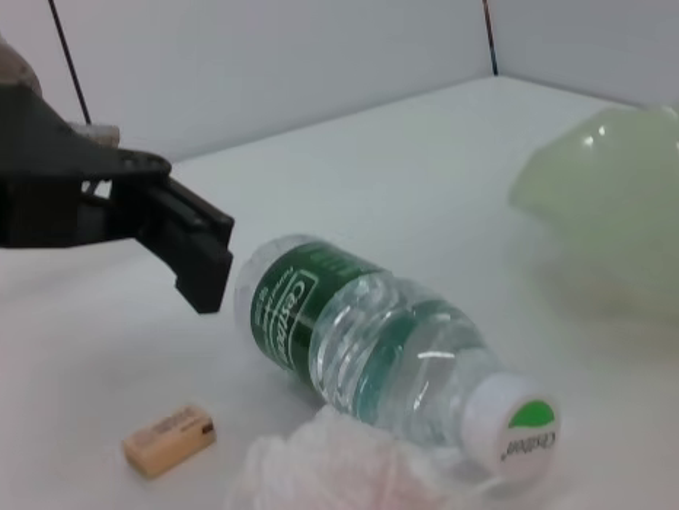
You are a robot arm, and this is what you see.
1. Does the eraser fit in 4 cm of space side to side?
yep
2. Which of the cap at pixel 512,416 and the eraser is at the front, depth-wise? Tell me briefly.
The cap is closer to the camera.
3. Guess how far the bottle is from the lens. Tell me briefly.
The depth is 32.8 cm.
